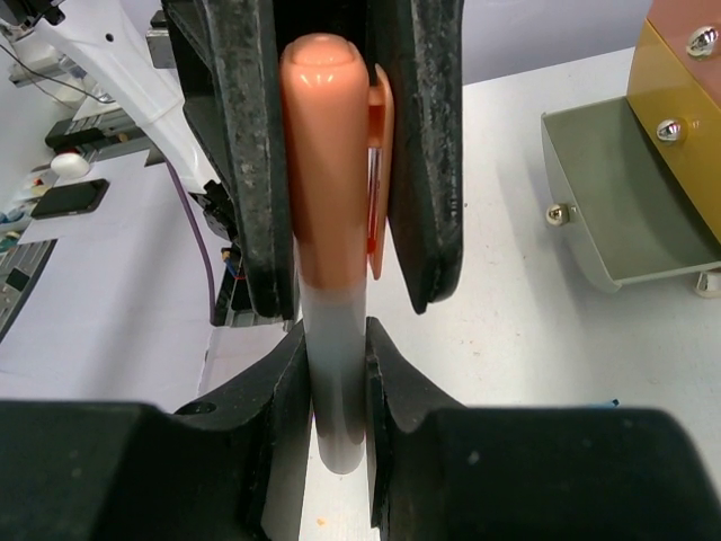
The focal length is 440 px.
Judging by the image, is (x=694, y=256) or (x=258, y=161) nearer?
(x=258, y=161)

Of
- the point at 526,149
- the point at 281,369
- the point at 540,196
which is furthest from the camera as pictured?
the point at 526,149

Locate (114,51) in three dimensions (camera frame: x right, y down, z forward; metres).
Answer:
(-0.214, -0.196, 0.379)

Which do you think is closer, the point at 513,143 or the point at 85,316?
the point at 513,143

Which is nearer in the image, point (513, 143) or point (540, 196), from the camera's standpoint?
point (540, 196)

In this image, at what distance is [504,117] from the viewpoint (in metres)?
0.62

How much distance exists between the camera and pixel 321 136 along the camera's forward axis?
0.07 meters

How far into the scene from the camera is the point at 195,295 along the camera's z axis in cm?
60.8

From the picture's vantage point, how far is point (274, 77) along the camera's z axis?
0.205 ft

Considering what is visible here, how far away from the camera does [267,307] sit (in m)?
0.07

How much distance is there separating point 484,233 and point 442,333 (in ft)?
0.45

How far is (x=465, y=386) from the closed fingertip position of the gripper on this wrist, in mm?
310

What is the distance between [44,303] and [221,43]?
0.81 m

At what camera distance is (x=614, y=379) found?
1.278 ft

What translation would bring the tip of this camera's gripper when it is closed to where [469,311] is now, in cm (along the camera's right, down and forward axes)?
(12.2, 2.0, 32.0)

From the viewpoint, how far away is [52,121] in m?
1.09

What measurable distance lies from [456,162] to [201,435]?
0.05 metres

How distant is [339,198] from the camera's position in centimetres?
7.5

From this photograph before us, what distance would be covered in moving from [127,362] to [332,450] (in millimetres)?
541

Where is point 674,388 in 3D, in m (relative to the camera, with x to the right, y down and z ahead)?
(0.267, 0.095, 0.372)

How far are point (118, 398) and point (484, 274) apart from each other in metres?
0.47

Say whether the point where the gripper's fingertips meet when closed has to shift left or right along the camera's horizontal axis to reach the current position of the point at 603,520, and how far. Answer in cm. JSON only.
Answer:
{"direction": "right", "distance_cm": 2.3}

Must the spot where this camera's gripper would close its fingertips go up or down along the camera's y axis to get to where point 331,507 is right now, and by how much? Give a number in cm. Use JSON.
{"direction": "down", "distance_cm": 19.4}

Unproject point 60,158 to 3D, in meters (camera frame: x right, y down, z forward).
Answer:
(-0.608, -0.240, 0.883)

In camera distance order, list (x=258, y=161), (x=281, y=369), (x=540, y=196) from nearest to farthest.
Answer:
(x=258, y=161) < (x=281, y=369) < (x=540, y=196)

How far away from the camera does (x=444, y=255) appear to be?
0.214ft

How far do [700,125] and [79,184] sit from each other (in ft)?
3.17
